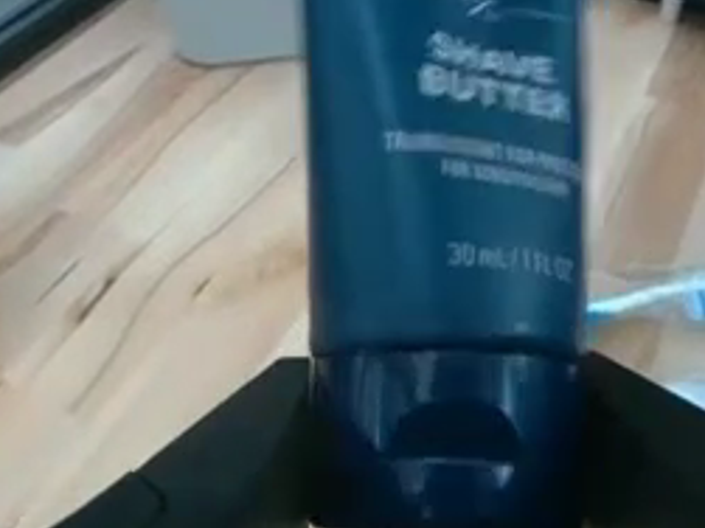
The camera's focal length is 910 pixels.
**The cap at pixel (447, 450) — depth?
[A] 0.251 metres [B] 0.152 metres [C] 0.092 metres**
[C] 0.092 metres

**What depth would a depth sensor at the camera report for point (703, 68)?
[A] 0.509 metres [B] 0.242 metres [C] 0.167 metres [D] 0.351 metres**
[A] 0.509 metres

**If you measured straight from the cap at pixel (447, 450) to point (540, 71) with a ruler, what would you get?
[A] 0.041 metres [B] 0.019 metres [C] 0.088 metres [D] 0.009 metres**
[A] 0.041 metres

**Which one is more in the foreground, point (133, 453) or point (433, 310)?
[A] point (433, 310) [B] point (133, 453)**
[A] point (433, 310)

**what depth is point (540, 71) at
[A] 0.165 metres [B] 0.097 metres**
[B] 0.097 metres

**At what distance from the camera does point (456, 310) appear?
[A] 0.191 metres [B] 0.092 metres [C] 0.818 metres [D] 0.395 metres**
[B] 0.092 metres

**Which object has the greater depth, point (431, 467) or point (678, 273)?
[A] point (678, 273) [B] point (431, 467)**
[A] point (678, 273)

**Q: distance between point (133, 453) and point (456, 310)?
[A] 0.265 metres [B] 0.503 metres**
[A] 0.265 metres

